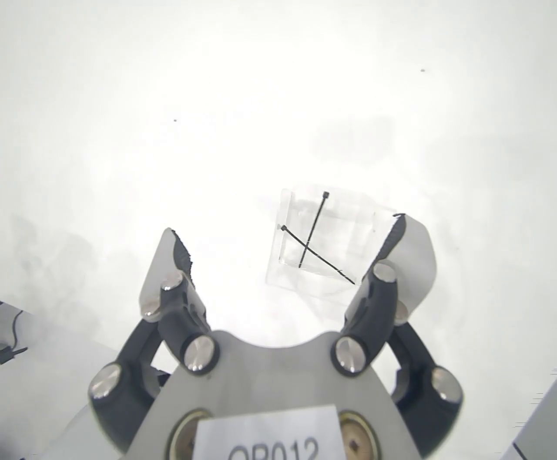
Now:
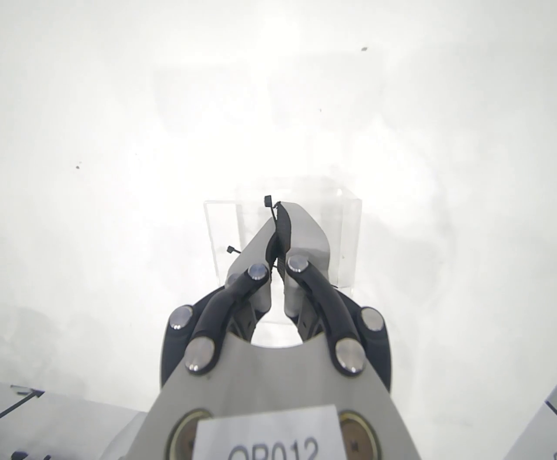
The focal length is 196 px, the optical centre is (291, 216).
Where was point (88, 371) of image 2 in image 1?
[107, 309]
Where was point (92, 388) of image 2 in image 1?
[102, 328]
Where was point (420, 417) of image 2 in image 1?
hidden
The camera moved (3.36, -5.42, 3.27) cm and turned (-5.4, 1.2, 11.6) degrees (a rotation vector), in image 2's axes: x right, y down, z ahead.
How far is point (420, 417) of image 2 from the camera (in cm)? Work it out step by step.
Match in image 1: hidden, so can't triangulate
Depth ≈ 20.8 cm
